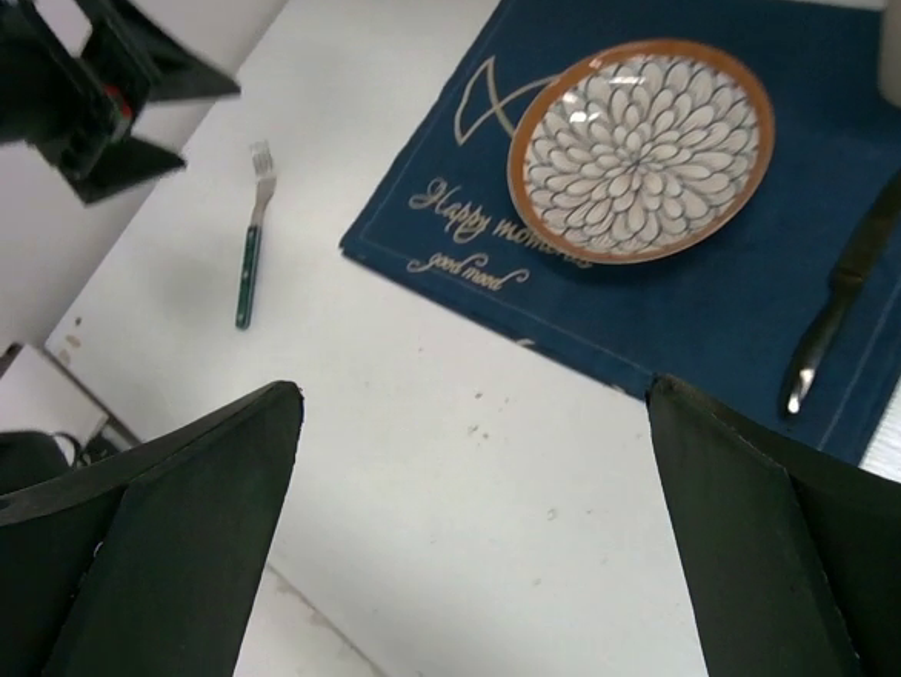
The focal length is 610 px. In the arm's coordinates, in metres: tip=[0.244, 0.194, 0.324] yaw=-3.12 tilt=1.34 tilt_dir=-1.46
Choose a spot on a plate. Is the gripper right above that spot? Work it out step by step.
Plate: at (640, 153)
Going straight down, the gripper lands at: (650, 525)
Offset right in the image: about 0.029 m
Offset up in the image: about 0.289 m
Image right, in the arm's axes = (cos(yaw), sin(yaw)) = (cos(-3.12), sin(-3.12)) = (-1.000, -0.022)
Image up, in the arm's axes = (-sin(yaw), cos(yaw)) = (0.022, -1.000)
Move = offset right * image right + offset up * image up = 0.029 * (-1.000, -0.022) + 0.289 * (0.022, -1.000) = (-0.023, -0.290) m
New position = tip + move = (0.244, 0.194) + (-0.023, -0.290) = (0.221, -0.096) m
Length of the move = sqrt((-0.023)^2 + (-0.290)^2) = 0.291 m
Lined up (within 0.02 m)? 0.291 >= 0.02, so no
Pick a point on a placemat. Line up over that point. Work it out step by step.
Placemat: at (715, 316)
Going straight down, the gripper lands at: (650, 525)
Offset right in the image: about 0.064 m
Offset up in the image: about 0.140 m
Image right, in the arm's axes = (cos(yaw), sin(yaw)) = (cos(-3.12), sin(-3.12)) = (-1.000, -0.022)
Image up, in the arm's axes = (-sin(yaw), cos(yaw)) = (0.022, -1.000)
Move = offset right * image right + offset up * image up = 0.064 * (-1.000, -0.022) + 0.140 * (0.022, -1.000) = (-0.061, -0.141) m
New position = tip + move = (0.244, 0.194) + (-0.061, -0.141) = (0.183, 0.053) m
Length of the move = sqrt((-0.061)^2 + (-0.141)^2) = 0.154 m
Lined up already (within 0.02 m)? 0.154 >= 0.02, so no
